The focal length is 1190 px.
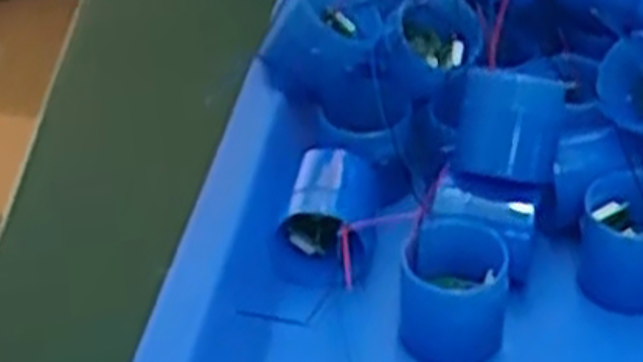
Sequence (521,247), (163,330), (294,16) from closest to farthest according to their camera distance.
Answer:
(163,330) < (521,247) < (294,16)

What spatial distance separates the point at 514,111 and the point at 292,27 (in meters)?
0.08

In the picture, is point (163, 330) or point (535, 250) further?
point (535, 250)

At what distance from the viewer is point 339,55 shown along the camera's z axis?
0.37 metres

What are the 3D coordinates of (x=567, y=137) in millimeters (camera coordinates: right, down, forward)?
(75, -13, 361)

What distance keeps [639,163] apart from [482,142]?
0.05m

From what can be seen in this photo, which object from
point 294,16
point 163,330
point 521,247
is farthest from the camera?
point 294,16

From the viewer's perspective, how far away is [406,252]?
0.33 meters

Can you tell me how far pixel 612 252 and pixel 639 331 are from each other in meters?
0.02

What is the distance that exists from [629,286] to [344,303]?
84 mm

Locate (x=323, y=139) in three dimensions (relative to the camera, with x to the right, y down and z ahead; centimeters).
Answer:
(0.1, -1.3, 37.0)

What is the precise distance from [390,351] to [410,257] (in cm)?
2.8

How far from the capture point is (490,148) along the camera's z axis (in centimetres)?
34.5

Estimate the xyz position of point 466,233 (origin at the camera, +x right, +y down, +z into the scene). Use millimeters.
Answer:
(41, 15, 338)

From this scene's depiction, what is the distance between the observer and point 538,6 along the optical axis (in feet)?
1.32

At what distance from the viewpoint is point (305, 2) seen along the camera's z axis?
0.38 meters

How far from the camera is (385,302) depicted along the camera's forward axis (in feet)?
1.10

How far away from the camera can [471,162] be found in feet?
1.15

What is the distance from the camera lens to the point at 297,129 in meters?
0.38

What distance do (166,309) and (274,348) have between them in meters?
0.03

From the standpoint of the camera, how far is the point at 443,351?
0.34 meters

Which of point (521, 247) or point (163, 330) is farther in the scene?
point (521, 247)

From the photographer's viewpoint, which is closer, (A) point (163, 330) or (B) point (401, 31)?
(A) point (163, 330)
